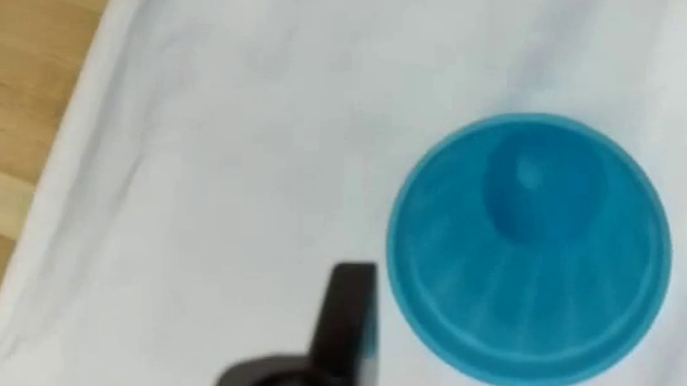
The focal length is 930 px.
Input: Could you estimate how far the spot at pixel (267,299) is from the camera in millimeters? No need to be exact. Don't use digits.
Output: three hundred ninety-four millimetres
Input: Depth comparison between the spot at pixel (226,88) and the spot at pixel (553,370): which is farther?
Output: the spot at pixel (226,88)
Input: Where along the depth axis is the spot at pixel (18,113), counting from the camera in millimeters? No need to be exact. Don't use digits.
Output: four hundred twelve millimetres
Input: Quick check: how far is the spot at pixel (226,88) from the spot at pixel (553,370) in millimeters? No need to be exact. Don't use digits.
Output: one hundred eighty-four millimetres
Input: What is the Euclidean distance between the spot at pixel (342,201) and the spot at pixel (267,299) in millimeters? No need to be exact. Don't use digits.
Output: fifty-three millimetres
Input: I'd like the distance from the camera to the spot at pixel (353,213). (Unit: millimeters) No need to be exact. Don't use digits.
Output: three hundred seventy-nine millimetres
Input: What's the depth of the spot at pixel (12,163) in this frame in millimeters? No need to be exact. Don't use digits.
Output: four hundred sixteen millimetres
